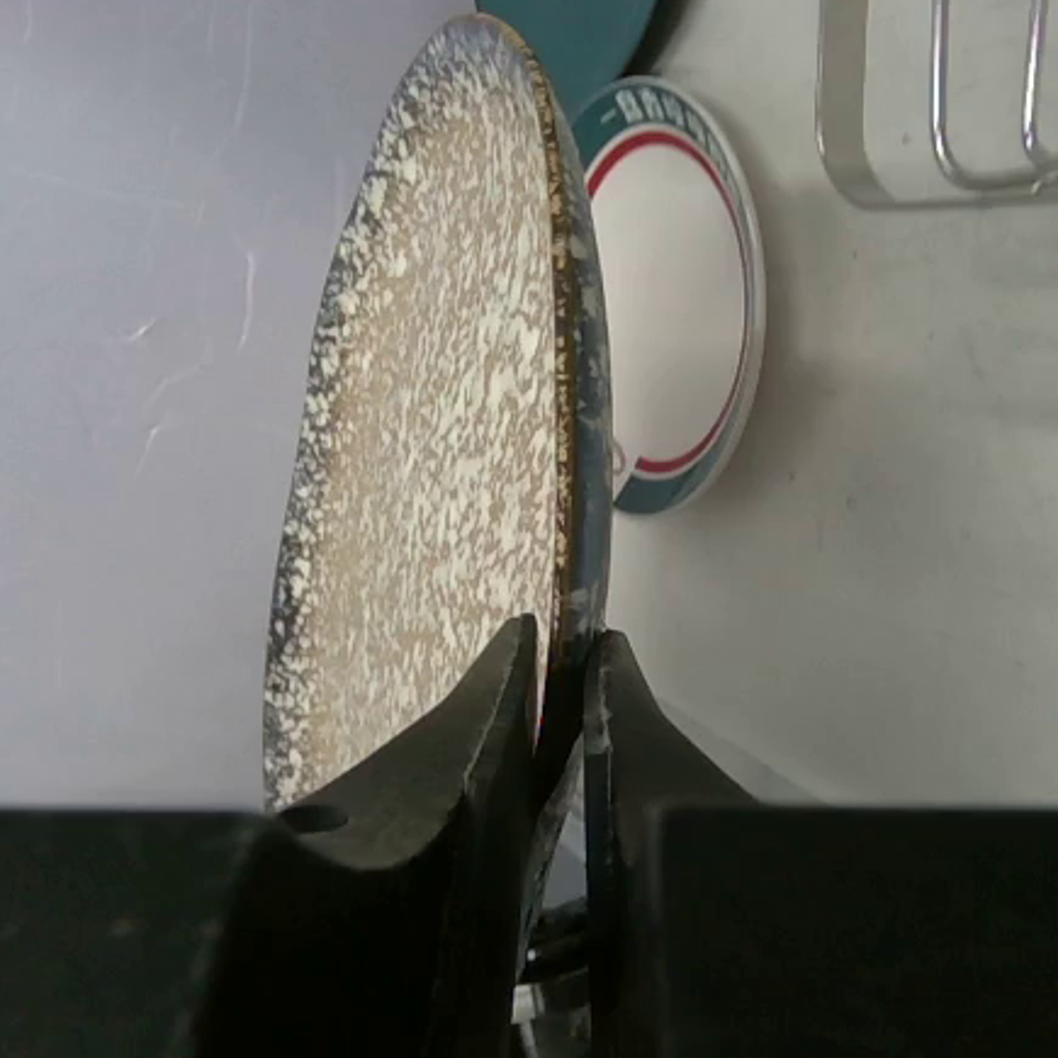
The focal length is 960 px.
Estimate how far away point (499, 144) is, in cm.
19.6
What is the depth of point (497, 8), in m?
0.519
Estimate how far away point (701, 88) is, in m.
0.415
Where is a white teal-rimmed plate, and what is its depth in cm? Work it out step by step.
Position in the image: (677, 288)
Endpoints: (657, 79), (702, 490)
Apparent size = sqrt((702 - 657)**2 + (490 - 79)**2) = 413 px
Actual size ~ 17.7 cm
Depth = focal length * actual size / apparent size = 960 * 17.7 / 413 = 41.1 cm
